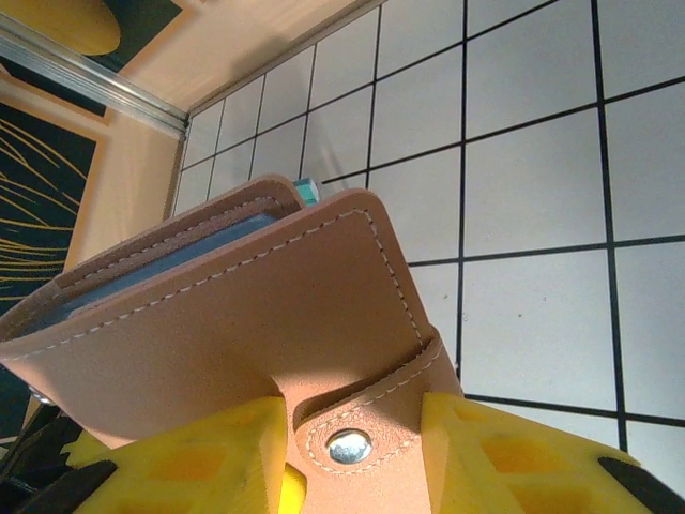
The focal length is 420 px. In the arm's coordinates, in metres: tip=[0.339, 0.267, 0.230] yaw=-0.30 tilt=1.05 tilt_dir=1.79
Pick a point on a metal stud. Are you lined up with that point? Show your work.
Metal stud: pixel (350, 443)
Spot straight below the gripper: (351, 417)
Error right in the picture ≈ -0.002 m
Error up in the picture ≈ -0.006 m
Picture right, in the arm's axes = (cos(yaw), sin(yaw)) = (cos(-0.30), sin(-0.30)) = (0.955, -0.296)
Picture up, in the arm's axes = (-sin(yaw), cos(yaw)) = (0.296, 0.955)
Move = error right × picture right + error up × picture up = -0.002 × (0.955, -0.296) + (-0.006) × (0.296, 0.955) = (-0.004, -0.005) m
Target = tip + move = (0.339, 0.267) + (-0.004, -0.005) = (0.335, 0.262) m
Distance to move = √((-0.004)² + (-0.005)²) = 0.006 m
Lined up (within 0.02 m)? 0.006 < 0.02, so yes
